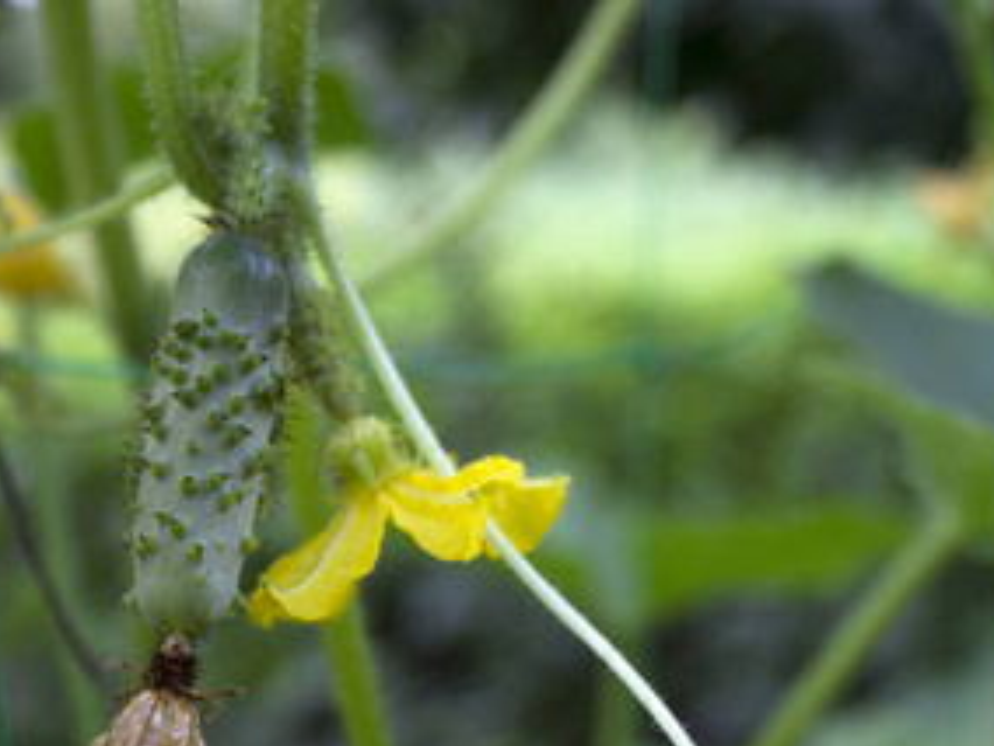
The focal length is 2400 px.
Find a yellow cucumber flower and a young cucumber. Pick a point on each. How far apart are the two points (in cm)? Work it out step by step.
Yellow cucumber flower: pixel (411, 509), depth: about 27.2 cm
Young cucumber: pixel (208, 436), depth: about 25.8 cm
Offset in the image plane: about 2.2 cm
Depth offset = 27.2 - 25.8 = 1.4 cm
Total distance = sqrt(offset in the image plane^2 + depth offset^2) = sqrt(2.2^2 + 1.4^2) = 2.6 cm
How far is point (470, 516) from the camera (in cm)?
26.7
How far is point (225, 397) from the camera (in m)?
0.26
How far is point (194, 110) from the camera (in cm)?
27.7
